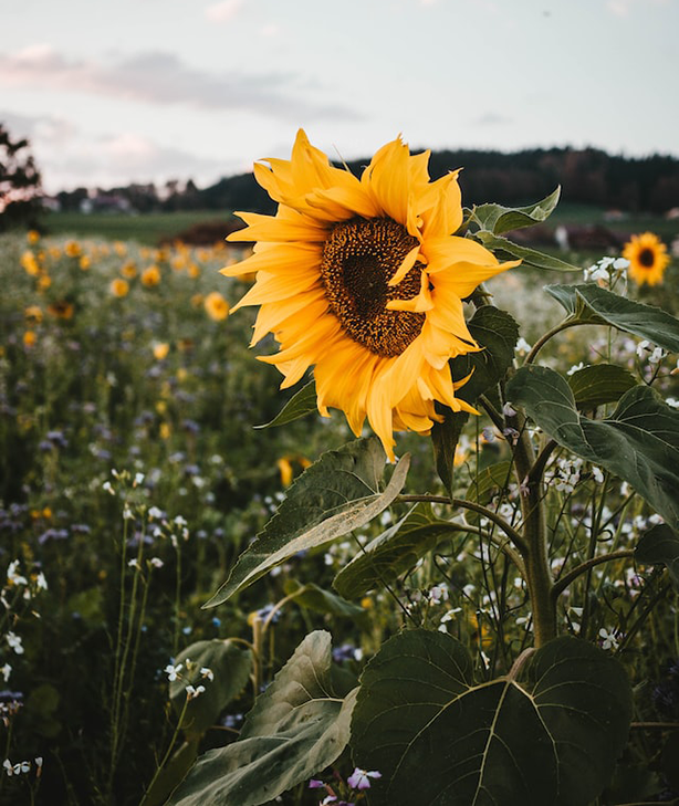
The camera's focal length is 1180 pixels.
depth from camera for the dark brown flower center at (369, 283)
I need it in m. Approximately 0.819 metres.
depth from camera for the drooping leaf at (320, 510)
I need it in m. Approximately 0.809 metres.
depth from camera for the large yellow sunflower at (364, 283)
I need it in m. Approximately 0.822 metres.
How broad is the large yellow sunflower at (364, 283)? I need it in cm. I'd say 21.5 centimetres.
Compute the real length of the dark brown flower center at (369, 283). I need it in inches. That's around 3.9 inches.
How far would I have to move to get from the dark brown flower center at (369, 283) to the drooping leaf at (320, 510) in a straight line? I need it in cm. Roughly 16.0 centimetres in a straight line.
